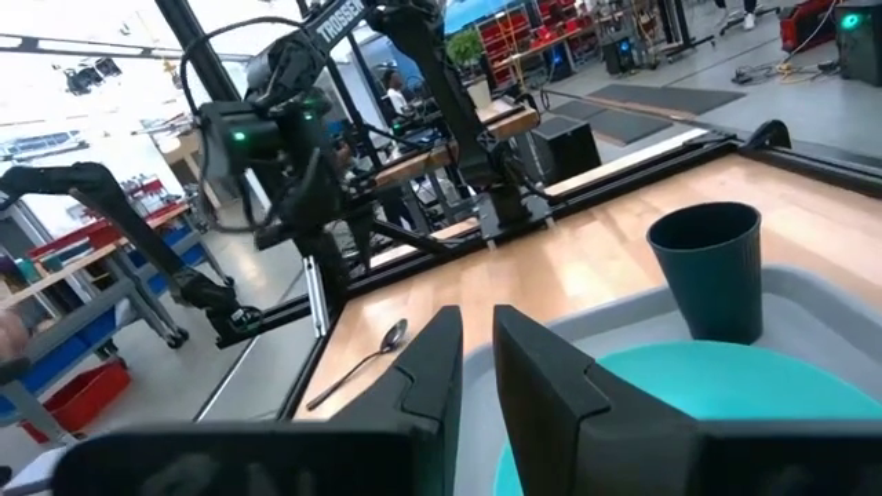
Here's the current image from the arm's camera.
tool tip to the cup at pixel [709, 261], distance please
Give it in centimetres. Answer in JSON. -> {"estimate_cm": 29.6}
